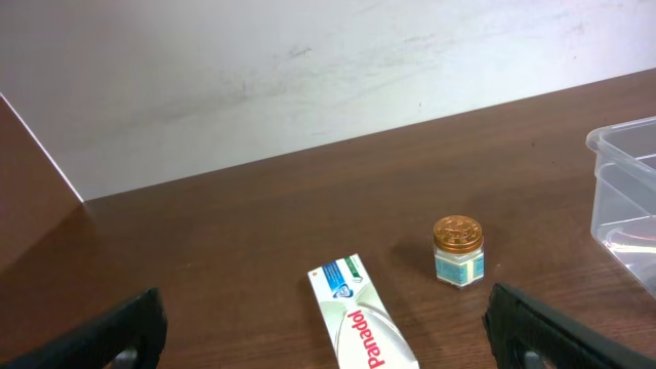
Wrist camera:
[request] How far is the white Panadol box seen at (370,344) from the tool's pointing line, up or down, in the wrist camera image?
[reply] 131 millimeters down
[request] What is the Euclidean distance from the gripper fingertips to the small gold-lidded jar?
[reply] 212 millimeters
[request] Does the white Panadol box lie left or right of the jaws?
[reply] right
[request] Along the direction of approach, how far does the white Panadol box lie ahead of the tips?
[reply] 90 millimeters
